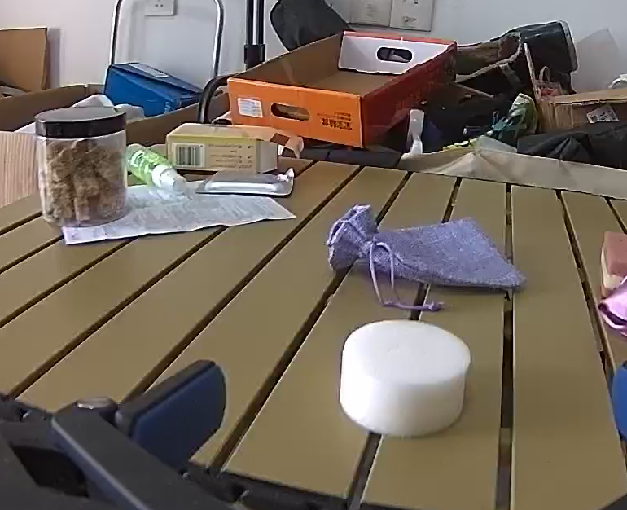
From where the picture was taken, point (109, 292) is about 39.6 cm away.
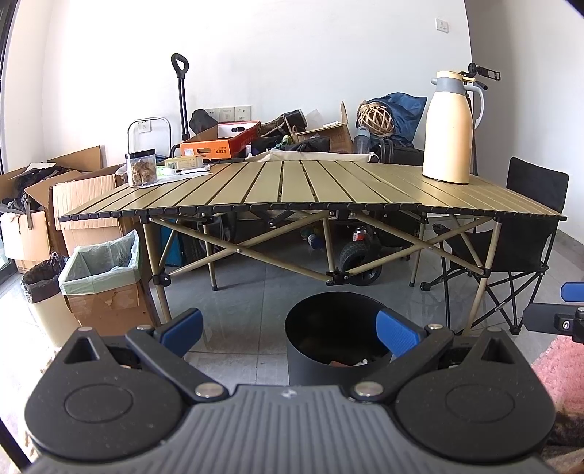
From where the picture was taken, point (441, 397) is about 5.1 cm away.
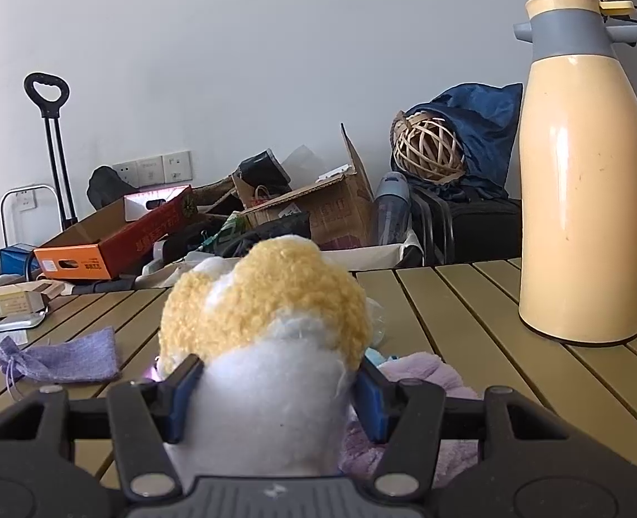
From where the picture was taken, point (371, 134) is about 113.0 cm away.
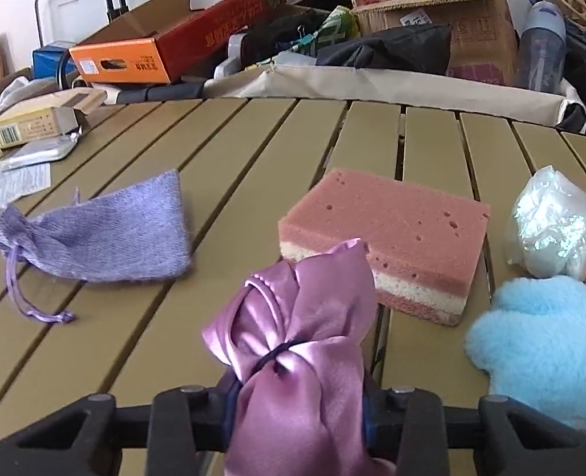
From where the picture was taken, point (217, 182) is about 32.8 cm away.
